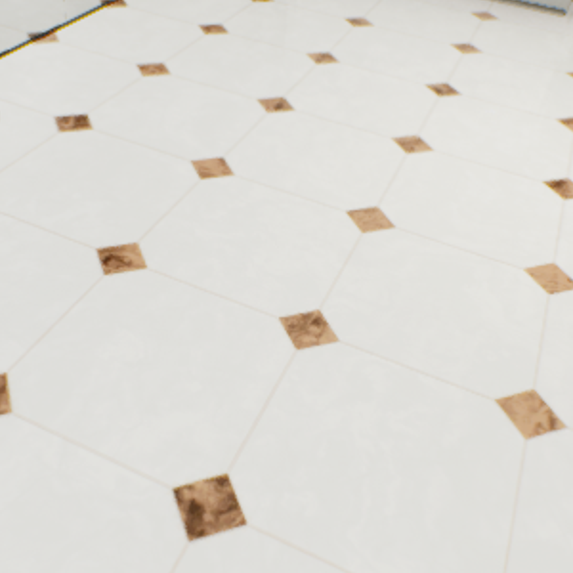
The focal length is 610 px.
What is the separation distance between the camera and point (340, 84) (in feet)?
12.0

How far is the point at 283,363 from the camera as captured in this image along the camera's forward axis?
6.47 feet

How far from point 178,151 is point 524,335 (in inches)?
66.7

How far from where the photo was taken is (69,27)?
3.82 m

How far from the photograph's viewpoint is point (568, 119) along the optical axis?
3.66 metres

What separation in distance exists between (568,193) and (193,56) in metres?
2.20

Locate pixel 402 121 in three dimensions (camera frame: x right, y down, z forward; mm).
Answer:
(598, -859, 3396)

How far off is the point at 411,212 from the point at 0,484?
196 centimetres

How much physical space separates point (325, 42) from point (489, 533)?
3343 millimetres

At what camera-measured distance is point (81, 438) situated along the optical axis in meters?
1.65

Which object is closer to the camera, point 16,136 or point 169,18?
point 16,136

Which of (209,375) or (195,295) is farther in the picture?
(195,295)

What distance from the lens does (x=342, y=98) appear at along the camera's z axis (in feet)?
11.6

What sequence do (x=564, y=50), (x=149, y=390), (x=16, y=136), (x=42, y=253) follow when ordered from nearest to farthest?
(x=149, y=390) → (x=42, y=253) → (x=16, y=136) → (x=564, y=50)

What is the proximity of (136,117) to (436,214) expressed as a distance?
1530 millimetres

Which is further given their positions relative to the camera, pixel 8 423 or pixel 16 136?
pixel 16 136

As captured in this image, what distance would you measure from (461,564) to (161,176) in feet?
6.37

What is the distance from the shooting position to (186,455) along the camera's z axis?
5.45 ft

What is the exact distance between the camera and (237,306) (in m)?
2.15

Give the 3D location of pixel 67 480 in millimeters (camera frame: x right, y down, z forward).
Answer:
(-586, 520, 1551)

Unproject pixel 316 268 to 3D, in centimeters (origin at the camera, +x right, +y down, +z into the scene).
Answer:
(10, -6, 237)

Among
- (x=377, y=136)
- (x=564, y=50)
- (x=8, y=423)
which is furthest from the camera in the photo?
(x=564, y=50)

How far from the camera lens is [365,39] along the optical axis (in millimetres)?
4241
